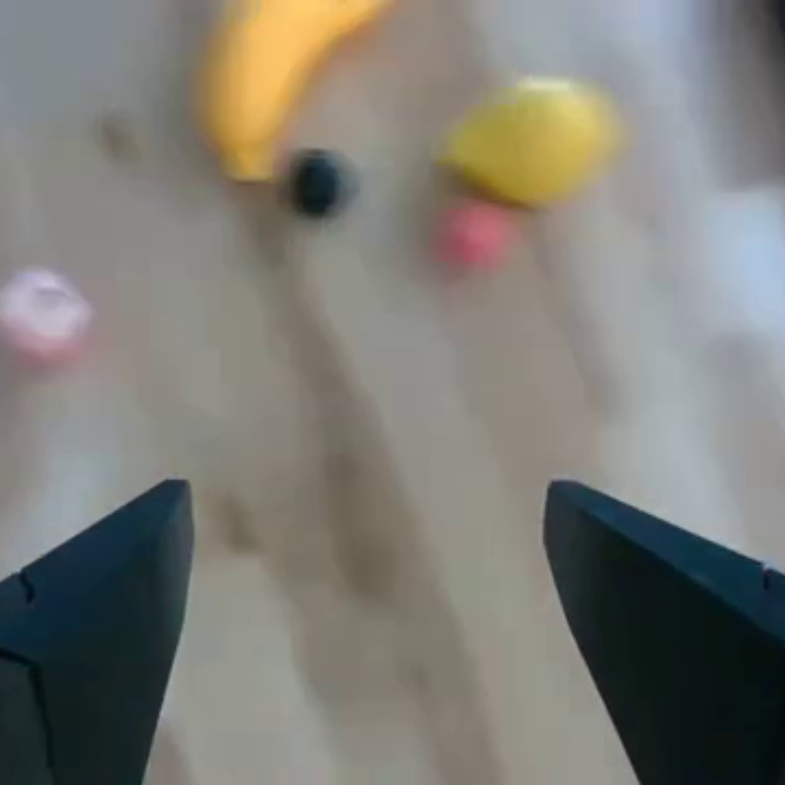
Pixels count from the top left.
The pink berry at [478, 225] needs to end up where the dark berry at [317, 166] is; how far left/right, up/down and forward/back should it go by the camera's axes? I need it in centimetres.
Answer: 5.6 cm to the left, then 1.9 cm up, then 0.5 cm back
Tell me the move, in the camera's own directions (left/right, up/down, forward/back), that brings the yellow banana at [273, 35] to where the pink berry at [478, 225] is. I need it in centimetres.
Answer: 7.0 cm to the right, then 6.0 cm down, then 1.3 cm forward
